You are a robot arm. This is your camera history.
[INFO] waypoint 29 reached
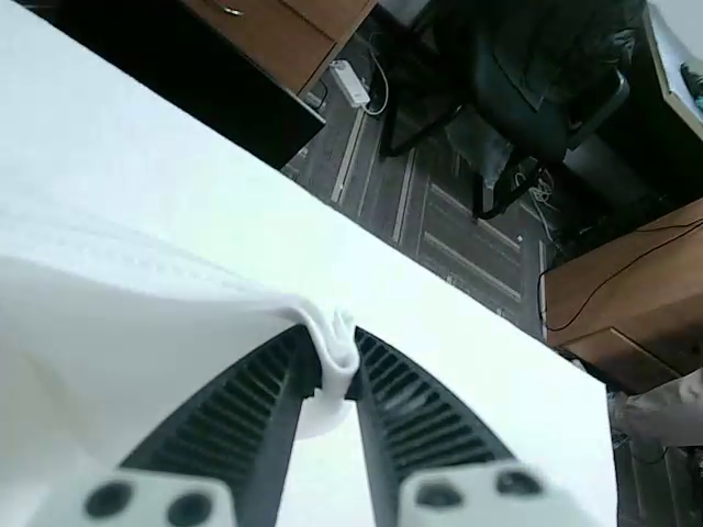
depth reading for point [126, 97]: 34.8 cm
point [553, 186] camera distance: 230.9 cm
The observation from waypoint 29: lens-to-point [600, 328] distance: 165.8 cm
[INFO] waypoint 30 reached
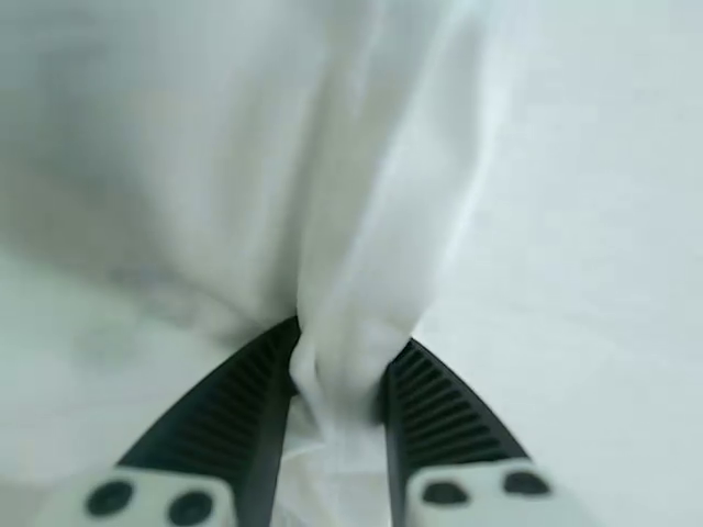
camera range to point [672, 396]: 13.8 cm
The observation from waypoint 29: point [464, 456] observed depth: 8.7 cm
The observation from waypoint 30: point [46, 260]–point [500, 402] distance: 12.6 cm
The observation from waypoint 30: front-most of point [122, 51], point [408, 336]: Point [122, 51]
